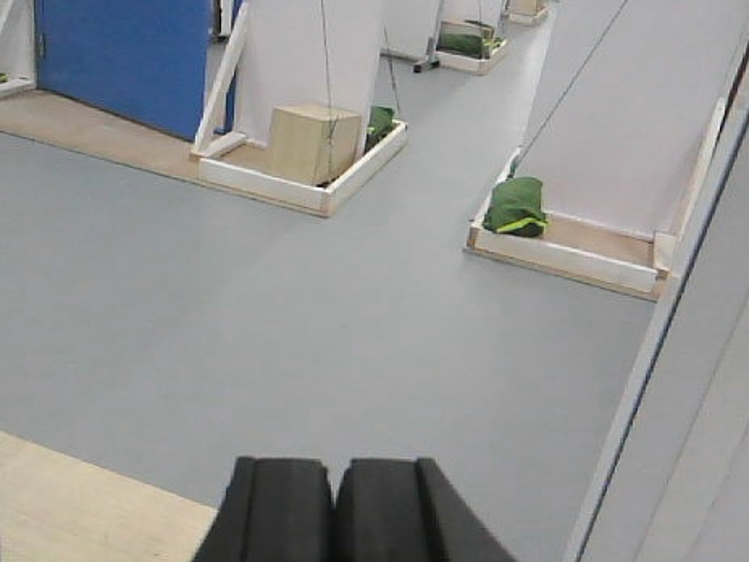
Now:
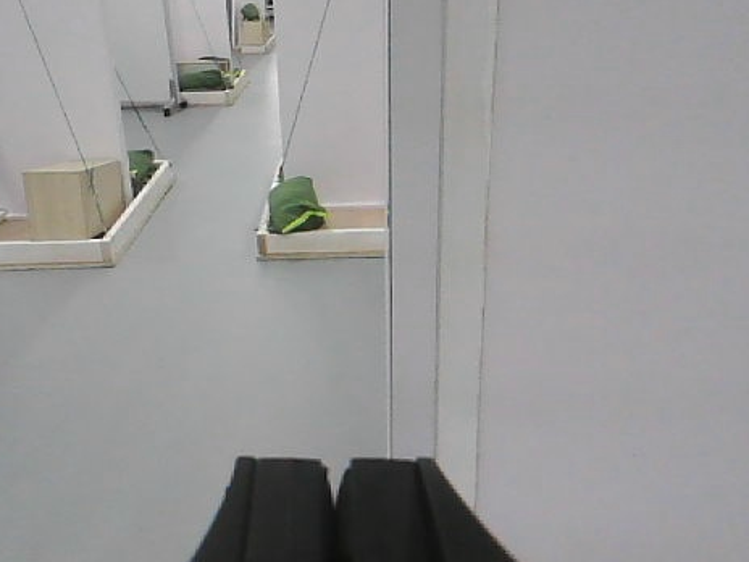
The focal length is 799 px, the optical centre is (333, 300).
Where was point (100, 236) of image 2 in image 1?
[324, 186]
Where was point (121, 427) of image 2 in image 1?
[296, 382]
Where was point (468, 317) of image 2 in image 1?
[697, 508]
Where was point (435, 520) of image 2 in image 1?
on the gripper
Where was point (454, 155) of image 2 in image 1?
[741, 359]
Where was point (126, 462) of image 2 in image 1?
[291, 418]
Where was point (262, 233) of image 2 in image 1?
[476, 226]
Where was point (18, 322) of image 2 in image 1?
[232, 248]
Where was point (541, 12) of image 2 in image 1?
out of view
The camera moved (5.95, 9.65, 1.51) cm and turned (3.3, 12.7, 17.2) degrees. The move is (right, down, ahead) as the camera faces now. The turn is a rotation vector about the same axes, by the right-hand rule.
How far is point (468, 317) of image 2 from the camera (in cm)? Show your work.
Same point in image 1: (697, 508)
Lens distortion: small
With the camera's turn undone = (697, 508) rotated by (-3.3, -12.7, -17.2) degrees = (553, 454)
Disparity in y = 454 - 317 = 137 px
Pixels from centre = 454 - 300 = 154 px
Depth = (focal length * move down - pixels from centre * move ahead) / disparity = (799 * 9.65 - 154 * 1.51) / 137 = (7710.35 - 232.54) / 137 = 7477.81 / 137 = 54.6 cm
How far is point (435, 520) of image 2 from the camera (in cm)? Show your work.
Same point in image 1: it moves with the camera, so can't triangulate
Depth: about 9.5 cm
